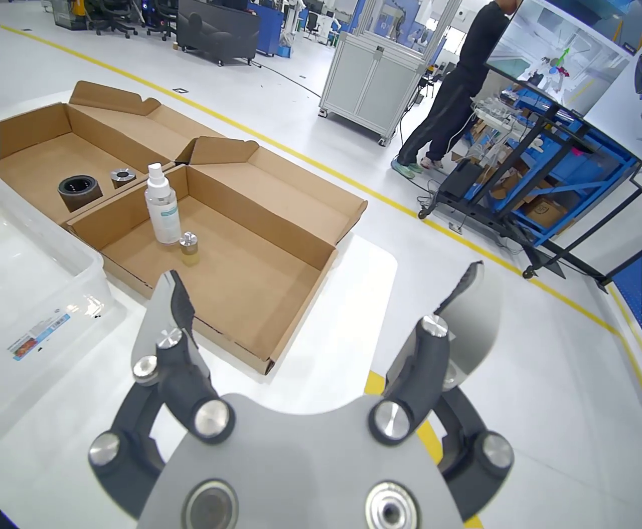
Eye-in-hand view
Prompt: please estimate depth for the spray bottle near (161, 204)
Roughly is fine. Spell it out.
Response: three hundred thirty-eight millimetres

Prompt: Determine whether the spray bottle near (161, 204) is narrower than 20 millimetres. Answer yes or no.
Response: no

